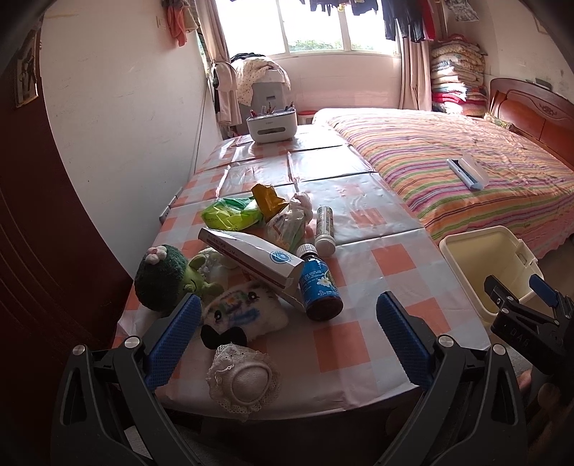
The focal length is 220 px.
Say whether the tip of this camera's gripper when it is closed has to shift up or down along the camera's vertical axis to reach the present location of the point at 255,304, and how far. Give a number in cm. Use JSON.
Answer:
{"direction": "down", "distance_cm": 4.1}

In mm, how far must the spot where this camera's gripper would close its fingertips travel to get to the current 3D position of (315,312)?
121

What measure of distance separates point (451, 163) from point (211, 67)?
174.1 cm

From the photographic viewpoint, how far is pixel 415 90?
2.020 meters

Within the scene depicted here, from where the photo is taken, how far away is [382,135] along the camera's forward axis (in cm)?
78.3

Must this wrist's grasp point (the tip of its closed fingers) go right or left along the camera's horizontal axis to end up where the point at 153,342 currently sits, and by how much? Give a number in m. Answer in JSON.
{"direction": "left", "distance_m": 0.053}

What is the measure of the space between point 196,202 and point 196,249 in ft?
0.673

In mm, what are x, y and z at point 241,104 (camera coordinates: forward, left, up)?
(1868, 463, 1302)

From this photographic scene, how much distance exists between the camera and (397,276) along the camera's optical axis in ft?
0.931

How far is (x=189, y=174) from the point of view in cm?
104.6

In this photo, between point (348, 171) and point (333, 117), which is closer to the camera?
point (348, 171)

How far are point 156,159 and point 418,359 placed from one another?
0.976 metres

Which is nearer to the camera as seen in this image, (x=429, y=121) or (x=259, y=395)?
(x=259, y=395)

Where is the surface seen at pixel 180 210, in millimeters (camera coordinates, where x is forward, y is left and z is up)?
(537, 287, 68)

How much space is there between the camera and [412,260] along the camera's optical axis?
30.1 cm

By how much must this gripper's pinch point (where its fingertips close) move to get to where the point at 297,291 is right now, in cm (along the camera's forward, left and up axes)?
(13.4, -1.1, -3.3)

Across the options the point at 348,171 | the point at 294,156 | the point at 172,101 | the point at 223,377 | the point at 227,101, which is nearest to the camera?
the point at 223,377

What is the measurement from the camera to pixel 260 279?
23.9 centimetres

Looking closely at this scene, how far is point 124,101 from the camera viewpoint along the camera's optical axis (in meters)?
0.512

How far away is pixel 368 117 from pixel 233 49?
2.099m

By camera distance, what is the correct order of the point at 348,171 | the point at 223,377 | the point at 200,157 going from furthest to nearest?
the point at 200,157
the point at 348,171
the point at 223,377

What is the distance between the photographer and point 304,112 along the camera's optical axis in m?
2.455

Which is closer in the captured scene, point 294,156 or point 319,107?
point 294,156

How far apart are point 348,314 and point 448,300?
147 mm

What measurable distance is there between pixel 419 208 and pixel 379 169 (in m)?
0.227

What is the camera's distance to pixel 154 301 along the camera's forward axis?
23.7 cm

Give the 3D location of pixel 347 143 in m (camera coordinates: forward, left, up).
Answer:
(0.741, -0.216, 0.339)
